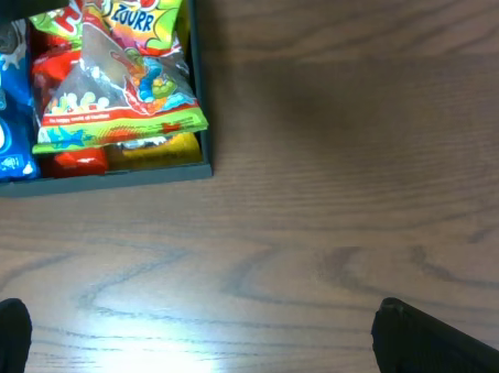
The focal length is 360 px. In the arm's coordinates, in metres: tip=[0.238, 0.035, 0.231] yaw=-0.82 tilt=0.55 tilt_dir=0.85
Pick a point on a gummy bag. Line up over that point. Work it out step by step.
Gummy bag: at (125, 99)
Spot straight below the gripper: (215, 263)
Offset right in the picture ≈ -0.063 m
Offset up in the picture ≈ 0.122 m
Picture right, in the arm's axes = (cos(yaw), sin(yaw)) = (cos(-0.82), sin(-0.82)) = (0.682, -0.731)
Picture up, in the arm's axes = (-sin(yaw), cos(yaw)) = (0.731, 0.682)
Move = offset right × picture right + offset up × picture up = -0.063 × (0.682, -0.731) + 0.122 × (0.731, 0.682) = (0.046, 0.129) m
Goal = tip + move = (0.238, 0.035) + (0.046, 0.129) = (0.284, 0.164) m
Distance to move = √(0.046² + 0.129²) = 0.137 m
Lined up before moving (within 0.02 m)? 0.137 ≥ 0.02, so no
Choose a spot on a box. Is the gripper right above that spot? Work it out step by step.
Box: at (195, 171)
Spot straight below the gripper: (215, 263)
Offset right in the picture ≈ -0.015 m
Offset up in the picture ≈ 0.077 m
Picture right, in the arm's axes = (cos(yaw), sin(yaw)) = (cos(-0.82), sin(-0.82)) = (0.682, -0.731)
Picture up, in the arm's axes = (-sin(yaw), cos(yaw)) = (0.731, 0.682)
Move = offset right × picture right + offset up × picture up = -0.015 × (0.682, -0.731) + 0.077 × (0.731, 0.682) = (0.046, 0.063) m
Goal = tip + move = (0.238, 0.035) + (0.046, 0.063) = (0.284, 0.098) m
Distance to move = √(0.046² + 0.063²) = 0.078 m
Lined up (within 0.02 m)? 0.078 ≥ 0.02, so no
